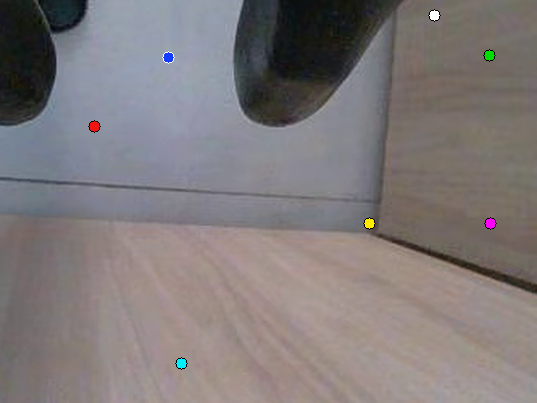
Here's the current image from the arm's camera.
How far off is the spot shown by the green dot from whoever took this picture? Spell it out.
fifty-seven centimetres

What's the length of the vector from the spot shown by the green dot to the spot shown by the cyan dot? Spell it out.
forty-three centimetres

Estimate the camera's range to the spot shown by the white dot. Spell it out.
sixty-six centimetres

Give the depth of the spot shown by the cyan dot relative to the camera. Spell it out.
twenty-five centimetres

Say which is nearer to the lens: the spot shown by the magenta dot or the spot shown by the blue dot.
the spot shown by the magenta dot

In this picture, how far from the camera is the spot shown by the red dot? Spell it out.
sixty-six centimetres

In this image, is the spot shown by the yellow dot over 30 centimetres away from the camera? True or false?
true

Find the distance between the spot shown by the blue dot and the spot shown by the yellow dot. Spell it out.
twenty-nine centimetres

